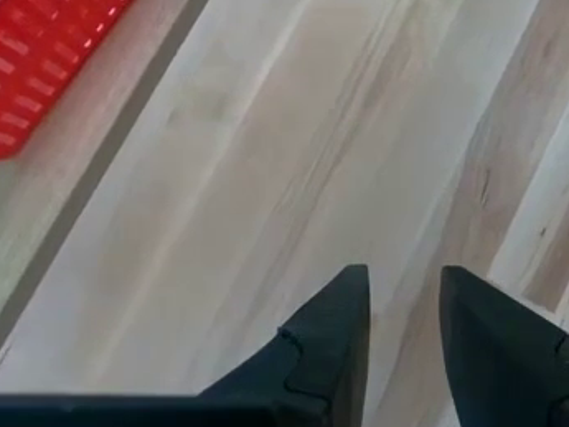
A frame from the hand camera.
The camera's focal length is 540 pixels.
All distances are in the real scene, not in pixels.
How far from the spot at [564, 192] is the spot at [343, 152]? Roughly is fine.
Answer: As the crow flies, the spot at [343, 152] to the spot at [564, 192] is 14 centimeters.
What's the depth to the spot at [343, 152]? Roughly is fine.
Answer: The spot at [343, 152] sits 33 centimeters from the camera.
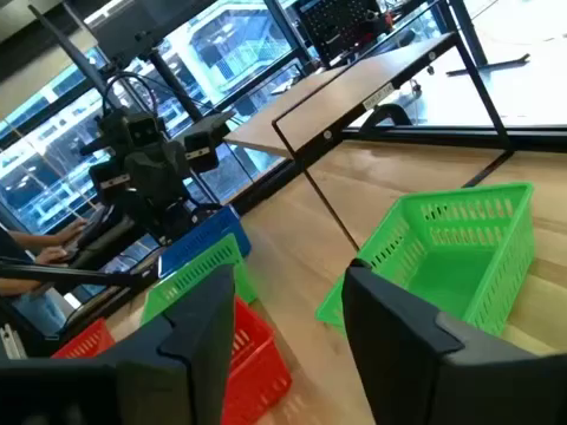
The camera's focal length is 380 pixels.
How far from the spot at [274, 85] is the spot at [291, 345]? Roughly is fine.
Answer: As the crow flies, the spot at [291, 345] to the spot at [274, 85] is 322 centimeters.
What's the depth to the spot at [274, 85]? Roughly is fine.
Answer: The spot at [274, 85] sits 335 centimeters from the camera.
